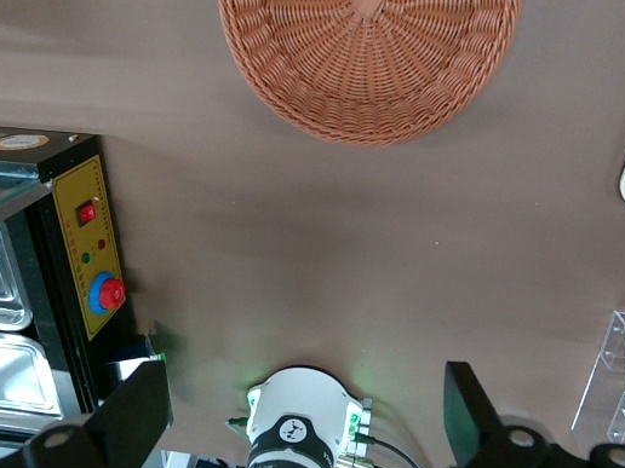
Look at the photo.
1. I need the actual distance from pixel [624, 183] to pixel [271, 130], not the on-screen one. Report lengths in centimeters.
approximately 42.7cm
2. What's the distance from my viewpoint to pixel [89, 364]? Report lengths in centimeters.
approximately 65.0cm
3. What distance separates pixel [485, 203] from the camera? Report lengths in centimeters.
approximately 57.3cm
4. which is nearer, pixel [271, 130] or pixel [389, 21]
pixel [389, 21]
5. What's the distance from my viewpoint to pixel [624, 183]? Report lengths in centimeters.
approximately 52.7cm
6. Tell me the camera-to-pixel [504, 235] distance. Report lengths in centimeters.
approximately 58.8cm
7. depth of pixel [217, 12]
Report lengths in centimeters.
approximately 52.4cm
